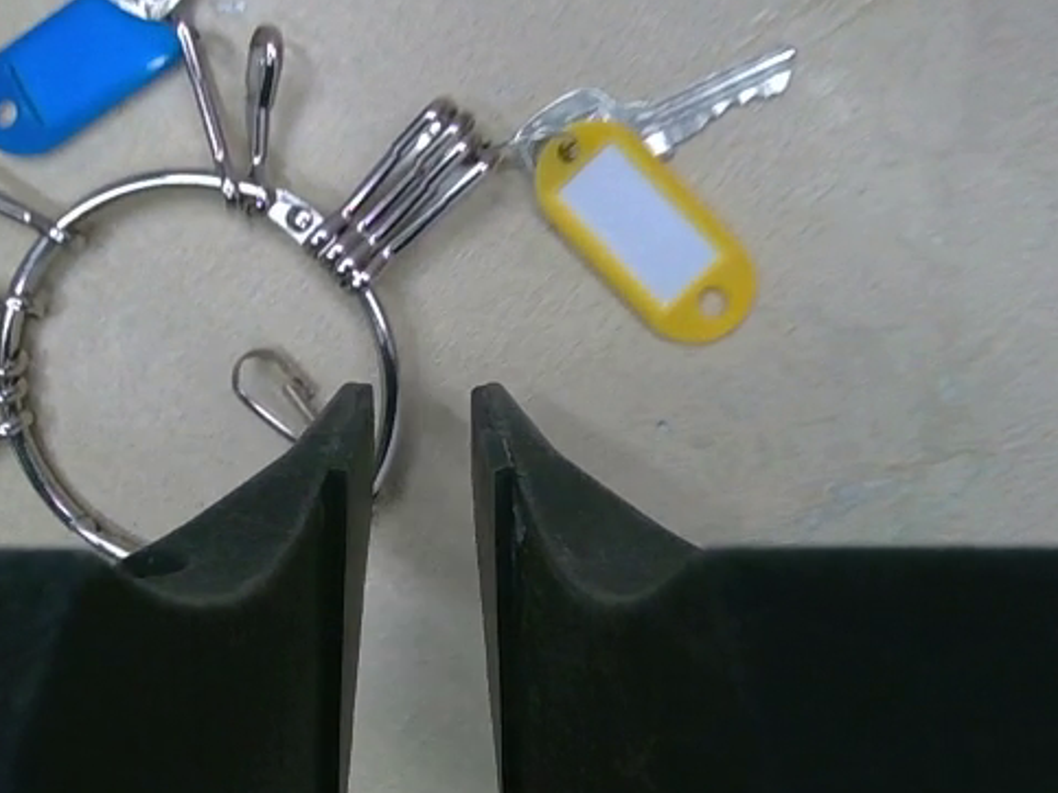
A curtain is raised over the photo from its bottom edge. Which of the blue tag at column 90, row 55 or the yellow tag at column 621, row 209 gets covered first?

the yellow tag

If the photo were a map with north at the top, would the blue tag at column 90, row 55 be north of the yellow tag at column 621, row 209?

yes

If crop_x is updated from the yellow tag at column 621, row 209's center x to the blue tag at column 90, row 55's center x, does the crop move toward the left or right?

left

Moving the blue tag at column 90, row 55 away from the photo's centre by pushing: which side is the pusher on, left or right?

right

